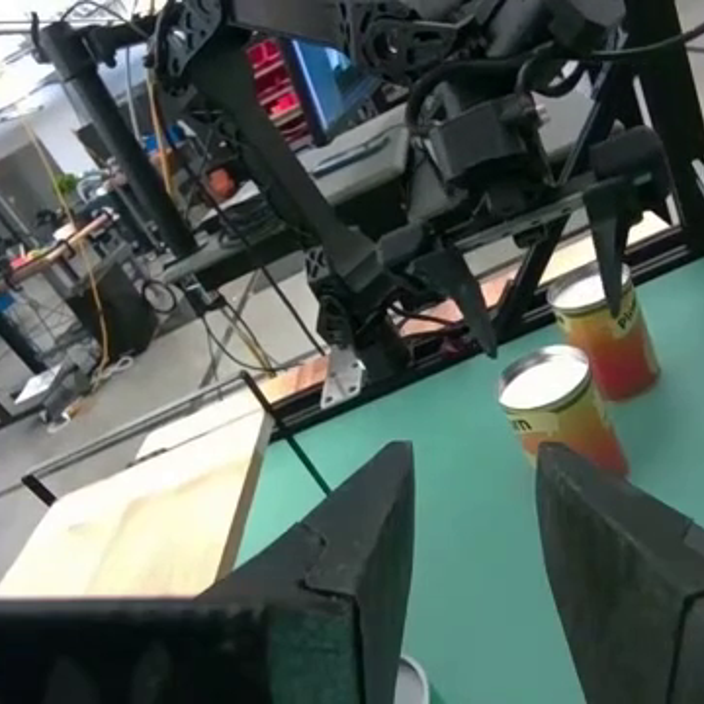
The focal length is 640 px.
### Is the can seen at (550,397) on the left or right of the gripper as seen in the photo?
Hmm, right.

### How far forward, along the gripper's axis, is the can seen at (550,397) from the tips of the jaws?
About 28.5 centimeters along the axis.

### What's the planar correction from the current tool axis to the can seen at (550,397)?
It's 7.5 centimeters to the right and 11.1 centimeters down in the gripper's frame.

